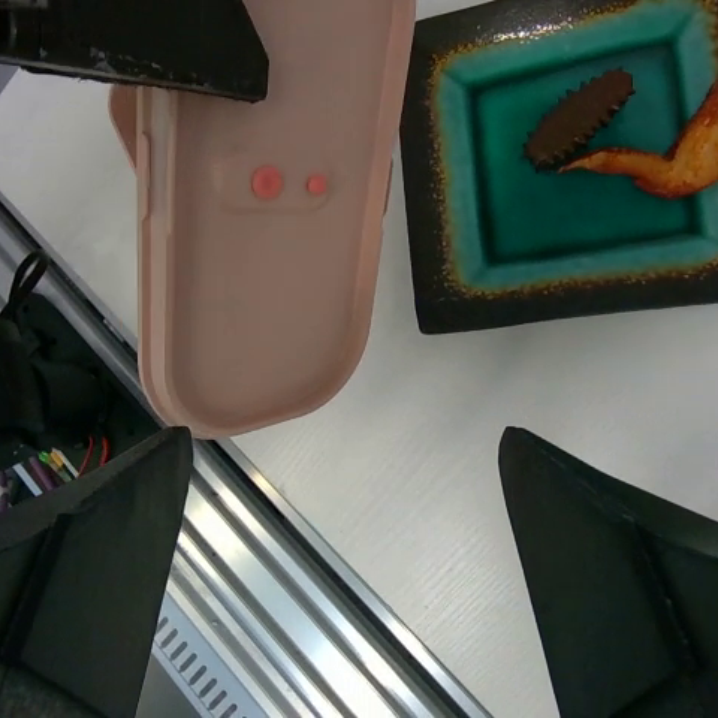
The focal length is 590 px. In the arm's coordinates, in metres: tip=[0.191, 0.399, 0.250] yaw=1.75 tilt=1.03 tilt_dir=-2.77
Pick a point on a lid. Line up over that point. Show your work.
Lid: pixel (262, 198)
Where the gripper would land: (463, 441)
Offset right in the image ≈ -0.035 m
Offset up in the image ≈ 0.078 m
Image right, in the arm's axes = (cos(yaw), sin(yaw)) = (cos(1.75), sin(1.75)) = (-0.178, 0.984)
Image up, in the arm's axes = (-sin(yaw), cos(yaw)) = (-0.984, -0.178)
Move = offset right × image right + offset up × image up = -0.035 × (-0.178, 0.984) + 0.078 × (-0.984, -0.178) = (-0.071, -0.048) m
Target = tip + move = (0.191, 0.399) + (-0.071, -0.048) = (0.120, 0.351) m
Length of the move = √((-0.071)² + (-0.048)²) = 0.086 m
Lined up before moving (within 0.02 m)? 0.086 ≥ 0.02, so no
